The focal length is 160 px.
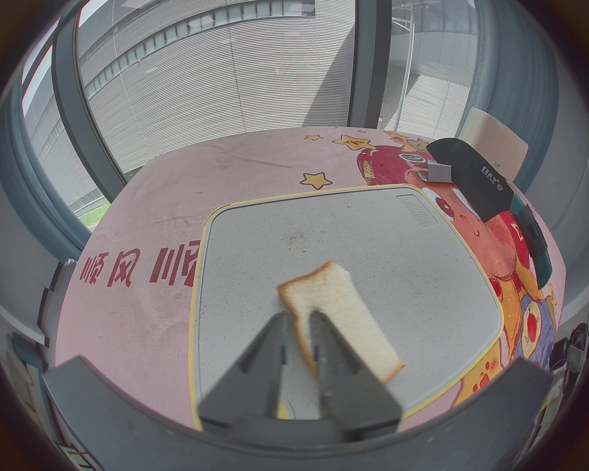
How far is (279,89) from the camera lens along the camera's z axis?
0.455 meters

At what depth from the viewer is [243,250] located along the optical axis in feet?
0.401

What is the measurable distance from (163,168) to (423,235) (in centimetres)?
42.0

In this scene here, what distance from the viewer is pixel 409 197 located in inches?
6.39

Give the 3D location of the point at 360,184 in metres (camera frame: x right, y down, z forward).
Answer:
(0.080, -0.063, 0.182)

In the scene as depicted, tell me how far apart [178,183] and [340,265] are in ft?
0.804

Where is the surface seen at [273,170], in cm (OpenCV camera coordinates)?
(-2.8, -8.7, 20.4)

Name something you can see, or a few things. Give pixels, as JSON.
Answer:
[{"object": "bread", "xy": [343, 316]}]

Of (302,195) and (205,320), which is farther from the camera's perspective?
(302,195)

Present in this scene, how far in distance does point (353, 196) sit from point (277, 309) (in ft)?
0.434

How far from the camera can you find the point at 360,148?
24.7 centimetres

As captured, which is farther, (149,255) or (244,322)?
(149,255)

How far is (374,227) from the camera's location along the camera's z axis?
13.3 cm

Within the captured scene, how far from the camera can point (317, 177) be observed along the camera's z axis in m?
0.190

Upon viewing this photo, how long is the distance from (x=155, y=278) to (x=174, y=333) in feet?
0.184

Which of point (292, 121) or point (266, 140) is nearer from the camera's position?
point (266, 140)

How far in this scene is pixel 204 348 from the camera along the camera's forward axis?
0.251ft

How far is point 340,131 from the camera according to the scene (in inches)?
11.70
